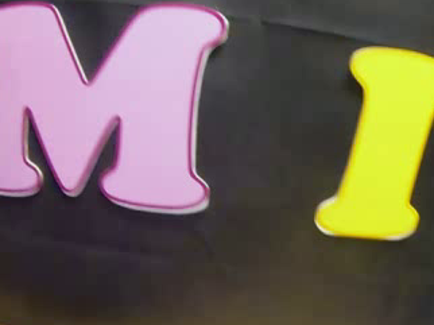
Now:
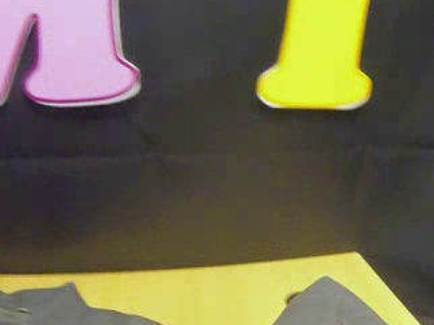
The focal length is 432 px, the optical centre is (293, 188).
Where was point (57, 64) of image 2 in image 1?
[134, 169]
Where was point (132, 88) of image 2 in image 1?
[201, 203]
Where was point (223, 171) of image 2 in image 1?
[273, 281]
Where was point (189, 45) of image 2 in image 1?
[259, 166]
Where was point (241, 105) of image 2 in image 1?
[298, 227]
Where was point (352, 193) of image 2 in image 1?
[389, 310]
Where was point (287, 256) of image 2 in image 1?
out of view
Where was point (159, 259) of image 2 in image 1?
out of view
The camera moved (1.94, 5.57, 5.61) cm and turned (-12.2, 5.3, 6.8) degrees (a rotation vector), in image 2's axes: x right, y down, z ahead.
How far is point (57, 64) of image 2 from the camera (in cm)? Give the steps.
Same point in image 1: (134, 169)
Lens distortion: too large to triangulate
Estimated depth ≈ 45.5 cm
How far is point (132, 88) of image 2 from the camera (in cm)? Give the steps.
Same point in image 1: (201, 203)
Lens distortion: too large to triangulate
Estimated depth ≈ 50.0 cm
